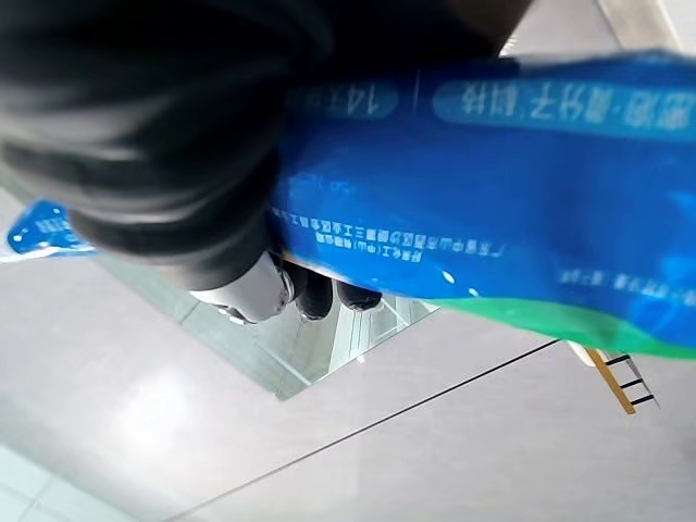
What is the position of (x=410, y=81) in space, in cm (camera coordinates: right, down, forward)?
(1.5, -3.8, 6.6)

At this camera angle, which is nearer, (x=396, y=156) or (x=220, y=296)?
(x=396, y=156)

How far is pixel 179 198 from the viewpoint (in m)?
0.060

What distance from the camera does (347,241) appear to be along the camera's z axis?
83mm

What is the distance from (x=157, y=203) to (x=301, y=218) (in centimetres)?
3.4

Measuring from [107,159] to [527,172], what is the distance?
0.072 meters

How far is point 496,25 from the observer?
0.063 metres

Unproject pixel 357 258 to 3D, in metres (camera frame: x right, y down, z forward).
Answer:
(0.006, -0.005, 0.084)

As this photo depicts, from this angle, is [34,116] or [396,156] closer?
[34,116]

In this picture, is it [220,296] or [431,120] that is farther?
[220,296]

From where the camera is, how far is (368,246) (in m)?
0.082

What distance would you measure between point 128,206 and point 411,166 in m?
0.054

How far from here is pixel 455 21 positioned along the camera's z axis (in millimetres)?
61

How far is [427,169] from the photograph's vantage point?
0.070m

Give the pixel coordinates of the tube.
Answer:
[489,218]

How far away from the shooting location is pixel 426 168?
2.74 inches

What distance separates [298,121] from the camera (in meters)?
0.077
